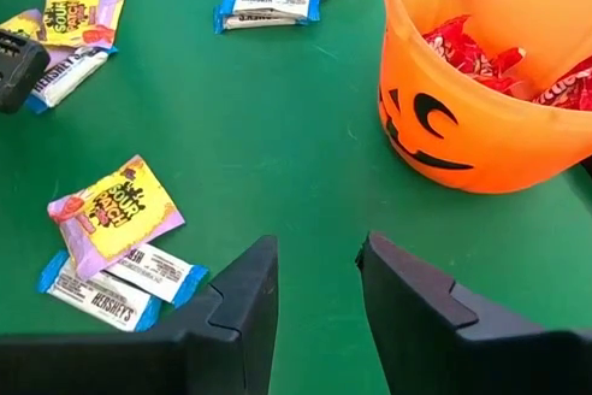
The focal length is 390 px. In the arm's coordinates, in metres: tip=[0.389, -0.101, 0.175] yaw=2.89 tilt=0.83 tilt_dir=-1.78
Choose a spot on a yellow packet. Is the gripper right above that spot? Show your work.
Yellow packet: pixel (81, 16)
Spot straight below the gripper: (312, 326)
Error right in the image ~ -0.225 m
Error up in the image ~ 0.289 m
Image right, in the arm's axes = (cos(yaw), sin(yaw)) = (cos(2.89), sin(2.89)) = (-0.969, 0.249)
Image up, in the arm's axes = (-sin(yaw), cos(yaw)) = (-0.249, -0.969)
Move = error right * image right + error up * image up = -0.225 * (-0.969, 0.249) + 0.289 * (-0.249, -0.969) = (0.146, -0.336) m
New position = tip + move = (0.389, -0.101) + (0.146, -0.336) = (0.535, -0.437) m
Distance to move = sqrt(0.146**2 + (-0.336)**2) = 0.366 m
Lined up (within 0.02 m)? 0.366 >= 0.02, so no
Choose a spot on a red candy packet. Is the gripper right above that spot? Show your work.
Red candy packet: pixel (578, 92)
Spot straight below the gripper: (312, 326)
Error right in the image ~ 0.187 m
Error up in the image ~ 0.146 m
Image right, in the arm's axes = (cos(yaw), sin(yaw)) = (cos(2.89), sin(2.89)) = (-0.969, 0.249)
Image up, in the arm's axes = (-sin(yaw), cos(yaw)) = (-0.249, -0.969)
Move = error right * image right + error up * image up = 0.187 * (-0.969, 0.249) + 0.146 * (-0.249, -0.969) = (-0.218, -0.095) m
New position = tip + move = (0.389, -0.101) + (-0.218, -0.095) = (0.171, -0.196) m
Distance to move = sqrt((-0.218)**2 + (-0.095)**2) = 0.238 m
Lined up (within 0.02 m)? 0.238 >= 0.02, so no
